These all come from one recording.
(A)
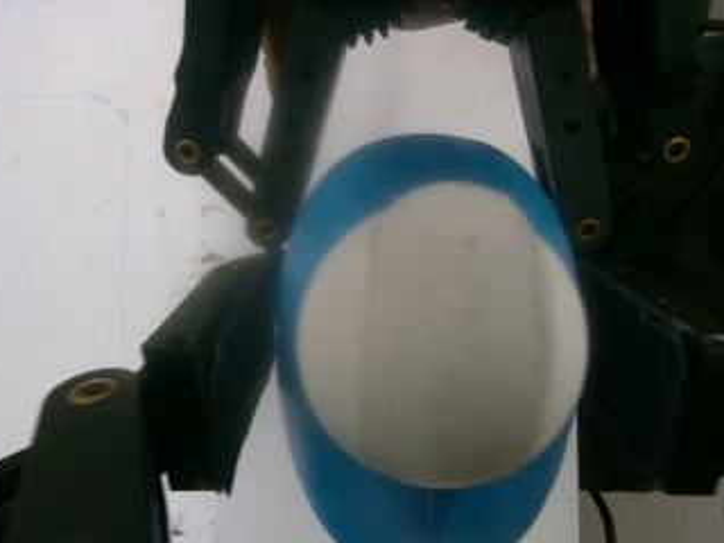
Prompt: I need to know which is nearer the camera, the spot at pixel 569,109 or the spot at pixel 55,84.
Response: The spot at pixel 569,109

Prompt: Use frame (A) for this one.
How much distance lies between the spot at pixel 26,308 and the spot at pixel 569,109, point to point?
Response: 37.2 cm

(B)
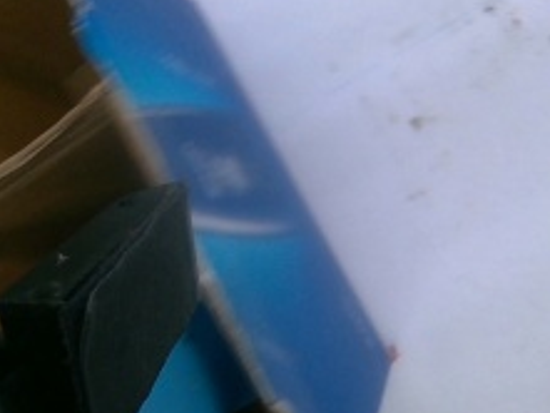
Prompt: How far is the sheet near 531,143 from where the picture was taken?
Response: 28.3 cm

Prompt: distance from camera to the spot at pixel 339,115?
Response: 31.2 cm

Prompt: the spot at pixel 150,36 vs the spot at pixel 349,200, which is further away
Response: The spot at pixel 349,200

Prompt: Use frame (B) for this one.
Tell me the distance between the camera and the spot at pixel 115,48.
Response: 18.6 cm

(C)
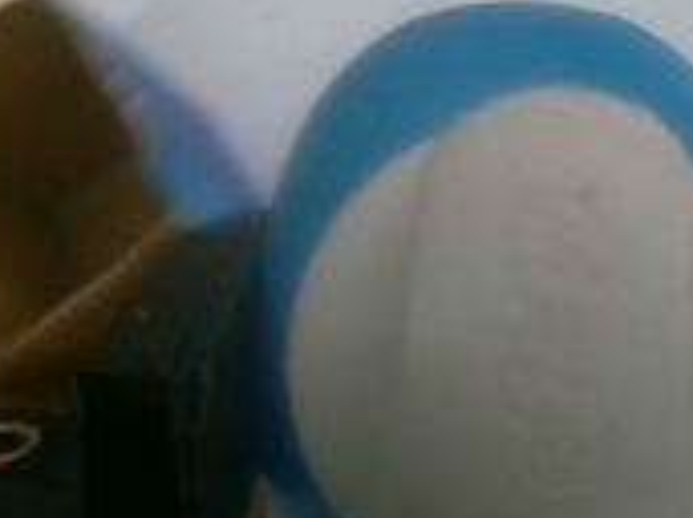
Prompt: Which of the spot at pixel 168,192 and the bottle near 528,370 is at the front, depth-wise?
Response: The bottle near 528,370

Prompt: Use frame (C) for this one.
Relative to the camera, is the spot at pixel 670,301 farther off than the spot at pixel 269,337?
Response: No

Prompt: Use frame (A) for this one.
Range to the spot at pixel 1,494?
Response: 6.3 cm

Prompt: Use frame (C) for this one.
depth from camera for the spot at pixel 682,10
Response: 42.4 cm

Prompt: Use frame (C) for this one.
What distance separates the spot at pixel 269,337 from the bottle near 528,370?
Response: 2.9 cm

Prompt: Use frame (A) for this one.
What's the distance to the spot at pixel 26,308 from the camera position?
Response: 34.2 cm

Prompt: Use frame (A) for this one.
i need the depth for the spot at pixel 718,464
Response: 6.8 cm

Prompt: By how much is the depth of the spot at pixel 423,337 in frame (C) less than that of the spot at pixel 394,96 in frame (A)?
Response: 26.4 cm

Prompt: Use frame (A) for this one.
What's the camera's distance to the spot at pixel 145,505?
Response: 5.1 cm

